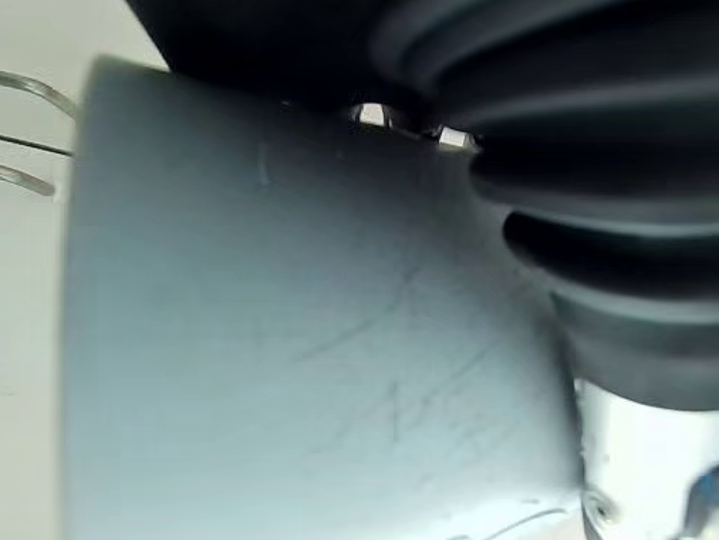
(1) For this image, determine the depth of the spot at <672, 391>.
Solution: approx. 63 millimeters
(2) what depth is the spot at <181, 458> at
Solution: approx. 66 millimeters
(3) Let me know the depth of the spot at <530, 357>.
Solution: approx. 81 millimeters
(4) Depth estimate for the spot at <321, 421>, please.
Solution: approx. 70 millimeters
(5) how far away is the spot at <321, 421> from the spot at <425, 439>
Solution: approx. 19 millimeters
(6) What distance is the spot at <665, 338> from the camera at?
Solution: approx. 58 millimeters
